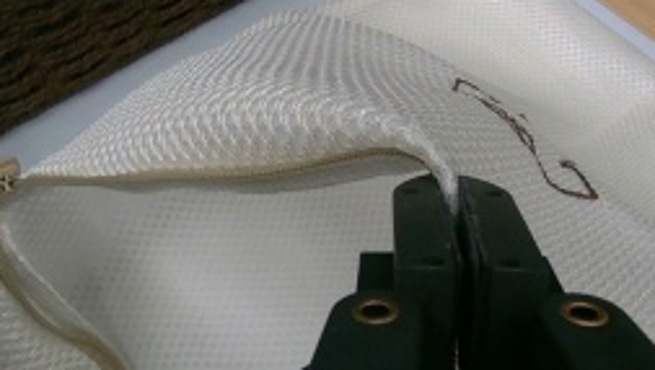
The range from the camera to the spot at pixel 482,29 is 30.9cm.
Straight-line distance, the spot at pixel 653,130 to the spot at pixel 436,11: 13.5cm.
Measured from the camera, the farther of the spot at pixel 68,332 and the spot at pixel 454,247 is the spot at pixel 68,332.
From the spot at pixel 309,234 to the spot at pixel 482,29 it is 15.7cm.
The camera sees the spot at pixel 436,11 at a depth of 31.5cm.
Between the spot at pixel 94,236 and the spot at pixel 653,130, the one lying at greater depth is the spot at pixel 653,130.
